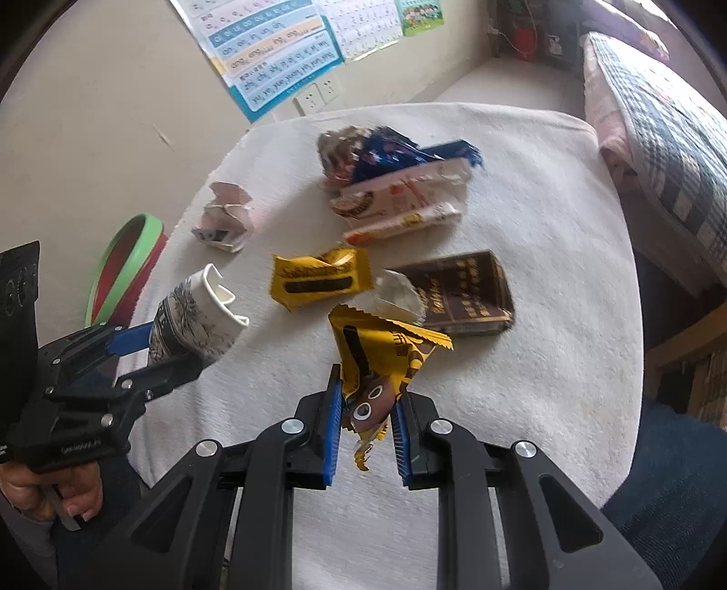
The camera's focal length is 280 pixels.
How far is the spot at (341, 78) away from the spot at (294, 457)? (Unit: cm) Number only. 97.9
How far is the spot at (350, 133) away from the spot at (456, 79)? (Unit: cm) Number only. 153.2
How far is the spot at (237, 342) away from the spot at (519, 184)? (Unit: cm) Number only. 28.4
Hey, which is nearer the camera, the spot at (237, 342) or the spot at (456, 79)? spot at (237, 342)
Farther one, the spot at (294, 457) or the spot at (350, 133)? spot at (350, 133)
